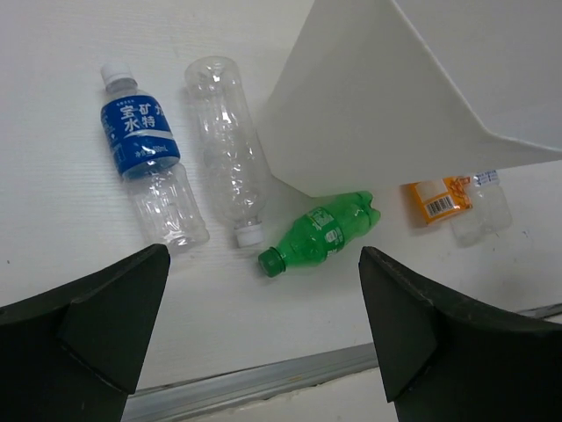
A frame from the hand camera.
**Question:** If the gripper's fingertips can travel only 550 mm, is the green bottle at (319,235) out of reach? Write 1 for yes and 0 for no.
**Answer:** 0

**Question:** To back the gripper away from the labelled bottle at (143,147) along the image's horizontal axis, should it move left or right?
**Answer:** right

**Question:** Ignoring left and right, is the labelled bottle at (143,147) up or down from the green bottle at (319,235) in the picture?
**Answer:** up

